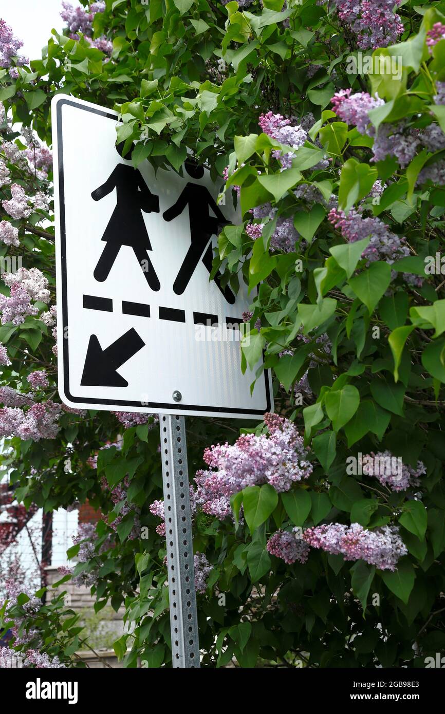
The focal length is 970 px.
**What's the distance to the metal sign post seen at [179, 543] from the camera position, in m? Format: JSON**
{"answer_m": 2.22}

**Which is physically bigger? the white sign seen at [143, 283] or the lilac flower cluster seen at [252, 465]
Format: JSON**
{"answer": "white sign"}

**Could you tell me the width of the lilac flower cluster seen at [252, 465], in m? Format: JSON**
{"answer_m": 0.16}

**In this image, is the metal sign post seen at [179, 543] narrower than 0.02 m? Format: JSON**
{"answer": false}

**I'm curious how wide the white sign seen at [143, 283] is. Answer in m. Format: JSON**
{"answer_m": 0.49}

